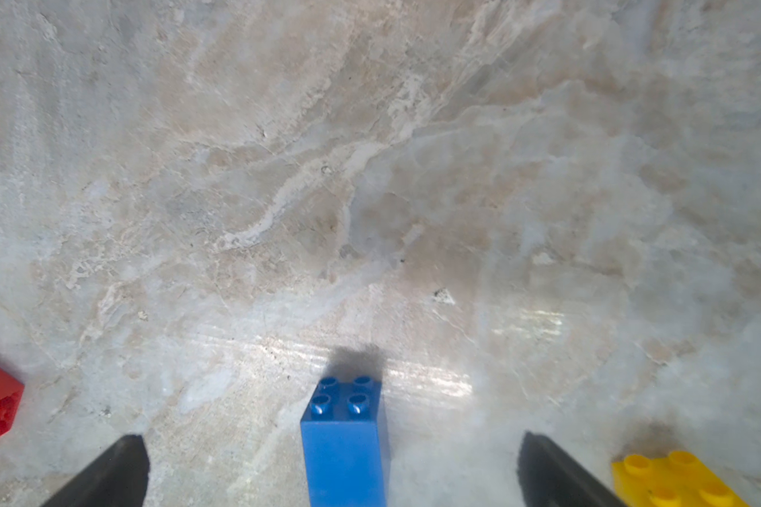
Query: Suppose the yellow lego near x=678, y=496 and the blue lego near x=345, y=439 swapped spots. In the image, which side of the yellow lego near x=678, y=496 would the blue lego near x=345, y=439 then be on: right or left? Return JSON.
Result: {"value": "right"}
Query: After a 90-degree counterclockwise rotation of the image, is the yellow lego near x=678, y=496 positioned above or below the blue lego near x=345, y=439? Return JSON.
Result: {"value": "above"}
